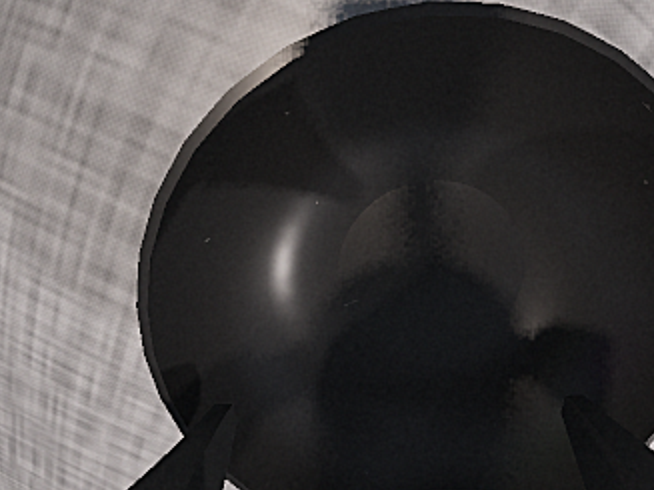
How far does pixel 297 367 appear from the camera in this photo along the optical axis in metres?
0.161

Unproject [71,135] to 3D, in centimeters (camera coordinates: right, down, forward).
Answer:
(-9.1, -4.2, 15.0)

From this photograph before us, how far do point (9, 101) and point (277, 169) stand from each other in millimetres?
112

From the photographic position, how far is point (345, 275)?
0.523ft

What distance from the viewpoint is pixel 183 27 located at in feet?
0.448

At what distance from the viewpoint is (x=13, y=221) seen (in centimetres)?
16.2

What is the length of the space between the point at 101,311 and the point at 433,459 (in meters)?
0.143

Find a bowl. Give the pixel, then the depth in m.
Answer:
(433, 259), 0.156 m

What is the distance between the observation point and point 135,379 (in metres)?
0.186

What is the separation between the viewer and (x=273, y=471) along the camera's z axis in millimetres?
142

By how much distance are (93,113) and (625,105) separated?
161 mm

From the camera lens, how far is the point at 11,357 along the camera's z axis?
0.613 ft

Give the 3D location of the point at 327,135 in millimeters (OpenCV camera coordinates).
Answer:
(0, -31, 130)

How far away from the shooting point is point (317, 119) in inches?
4.83
